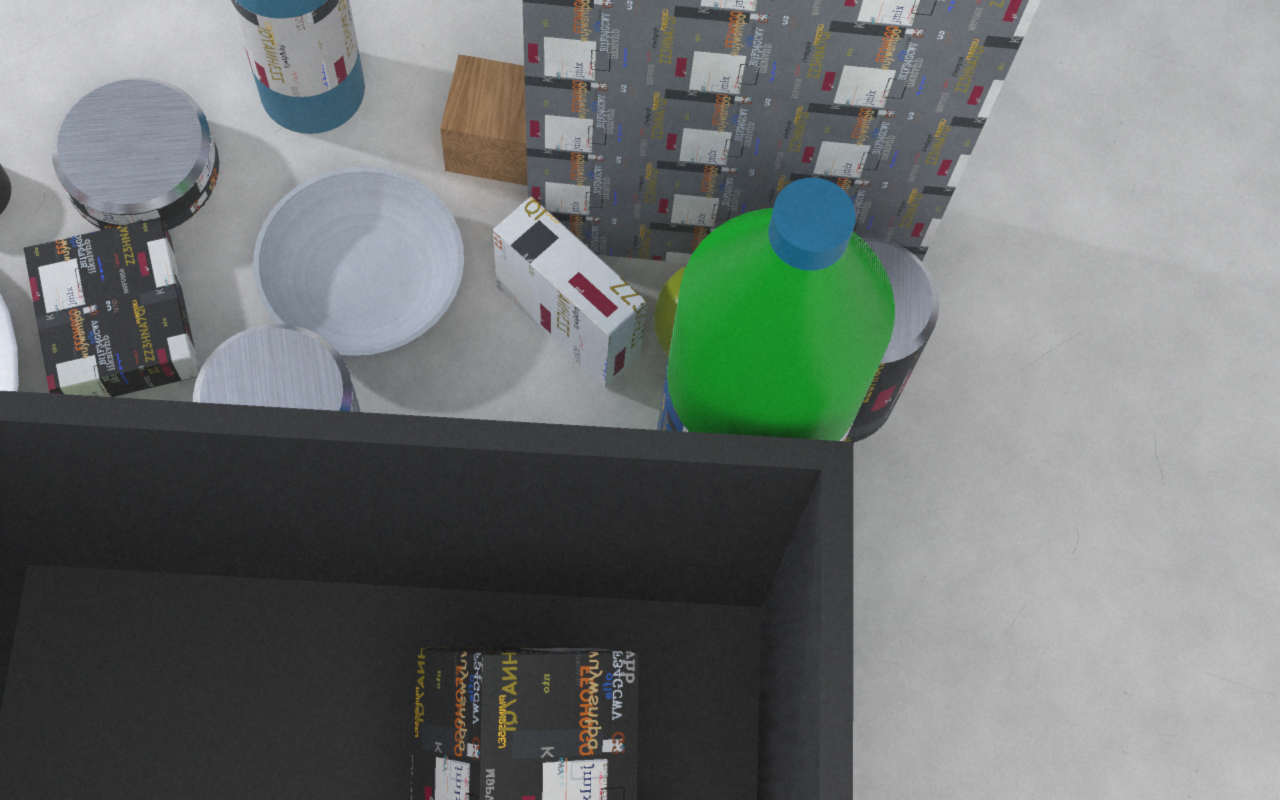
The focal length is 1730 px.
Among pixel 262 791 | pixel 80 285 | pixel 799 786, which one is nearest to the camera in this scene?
pixel 799 786

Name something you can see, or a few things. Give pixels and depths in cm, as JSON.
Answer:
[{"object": "can", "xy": [135, 154], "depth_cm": 93.3}, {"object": "bowl", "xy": [359, 259], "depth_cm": 95.0}]

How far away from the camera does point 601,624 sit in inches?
34.78

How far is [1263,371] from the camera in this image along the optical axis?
0.956 metres

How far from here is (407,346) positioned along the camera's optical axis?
93.7 centimetres

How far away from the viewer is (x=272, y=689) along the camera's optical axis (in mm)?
864

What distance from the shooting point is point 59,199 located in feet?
3.148

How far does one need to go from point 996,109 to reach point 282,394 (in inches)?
17.99

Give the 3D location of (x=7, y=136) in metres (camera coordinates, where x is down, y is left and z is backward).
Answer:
(-0.148, 0.355, -0.972)

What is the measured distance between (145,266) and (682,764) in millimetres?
384

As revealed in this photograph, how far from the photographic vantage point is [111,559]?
2.834 ft

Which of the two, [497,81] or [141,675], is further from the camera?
[497,81]

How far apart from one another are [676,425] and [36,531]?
0.312m

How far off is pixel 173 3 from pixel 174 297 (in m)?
0.203

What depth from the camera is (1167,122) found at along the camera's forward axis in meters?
1.011

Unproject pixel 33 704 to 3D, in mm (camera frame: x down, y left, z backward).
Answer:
(150, 300, -855)

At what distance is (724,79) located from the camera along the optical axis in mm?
784

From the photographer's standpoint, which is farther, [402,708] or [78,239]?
[78,239]
